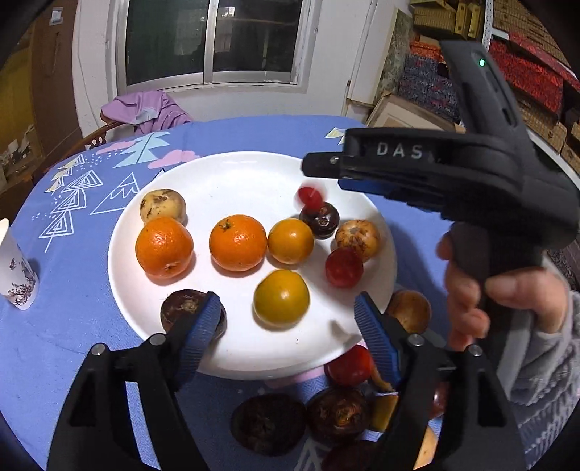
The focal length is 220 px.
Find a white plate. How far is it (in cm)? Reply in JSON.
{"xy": [253, 174], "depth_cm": 26.5}
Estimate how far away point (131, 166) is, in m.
0.29
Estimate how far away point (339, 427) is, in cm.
9.5
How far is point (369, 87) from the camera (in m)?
1.17
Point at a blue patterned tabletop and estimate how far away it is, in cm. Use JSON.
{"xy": [253, 133], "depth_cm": 39.1}
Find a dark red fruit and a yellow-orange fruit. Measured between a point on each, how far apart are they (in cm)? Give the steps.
Dark red fruit: at (344, 267), depth: about 16.4 cm
Yellow-orange fruit: at (281, 297), depth: about 13.1 cm
Gap in the image plane: about 4.9 cm
Depth gap = 16.4 - 13.1 = 3.3 cm
Straight-line distance = sqrt(gap in the image plane^2 + depth gap^2) = sqrt(4.9^2 + 3.3^2) = 5.9 cm
